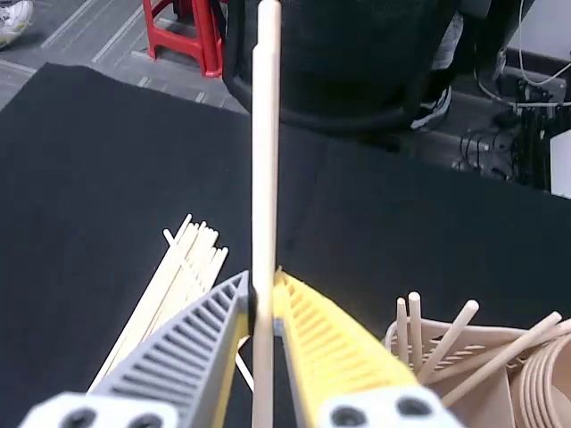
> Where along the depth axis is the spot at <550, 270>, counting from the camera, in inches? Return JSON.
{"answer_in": 16.5}
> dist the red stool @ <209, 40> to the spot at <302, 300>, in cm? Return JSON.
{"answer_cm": 140.3}
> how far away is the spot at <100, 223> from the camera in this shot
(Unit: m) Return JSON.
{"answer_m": 0.424}
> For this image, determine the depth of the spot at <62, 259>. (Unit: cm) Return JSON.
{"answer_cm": 40.3}
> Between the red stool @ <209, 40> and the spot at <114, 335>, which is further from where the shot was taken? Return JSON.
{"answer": "red stool @ <209, 40>"}
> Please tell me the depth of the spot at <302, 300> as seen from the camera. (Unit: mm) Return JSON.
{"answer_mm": 115}
